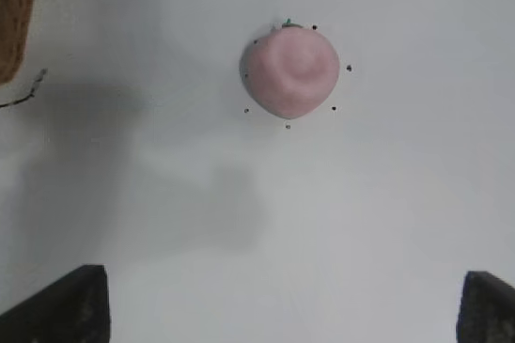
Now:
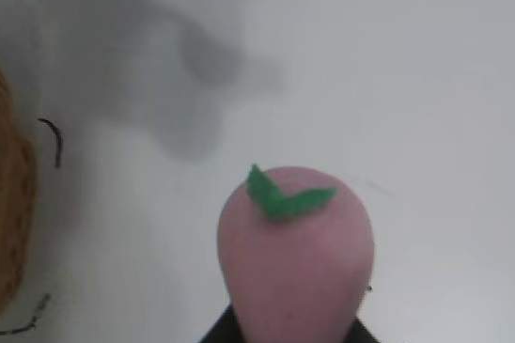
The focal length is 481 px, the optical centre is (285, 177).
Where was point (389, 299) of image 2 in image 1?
[323, 17]
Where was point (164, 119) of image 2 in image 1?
out of view
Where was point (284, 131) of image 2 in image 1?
out of view
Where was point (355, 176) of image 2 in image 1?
out of view
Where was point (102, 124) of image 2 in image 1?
out of view
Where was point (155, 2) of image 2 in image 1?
out of view
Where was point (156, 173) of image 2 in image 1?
out of view
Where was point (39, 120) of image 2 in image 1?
out of view
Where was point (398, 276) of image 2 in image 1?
out of view
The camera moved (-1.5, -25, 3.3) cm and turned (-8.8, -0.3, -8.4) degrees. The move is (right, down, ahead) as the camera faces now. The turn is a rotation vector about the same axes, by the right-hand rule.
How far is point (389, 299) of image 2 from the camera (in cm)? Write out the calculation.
In image 1: (323, 17)
Lens distortion: small
Without the rotation = (323, 17) rotated by (8.8, 0.3, 8.4) degrees = (358, -62)
Shift in y = -62 − 299 = -361 px
Pixels from centre = -62 − 177 = -239 px
Depth = (focal length × move down − pixels from centre × move ahead) ÷ shift = (481 × (-25) − (-239) × 3.3) ÷ (-361) = (-12025 − (-788.7)) ÷ (-361) = -11236.3 ÷ (-361) = 31.1 cm
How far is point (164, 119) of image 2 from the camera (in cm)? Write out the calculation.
In image 1: out of view, so can't triangulate
Estimated depth ≈ 32.5 cm
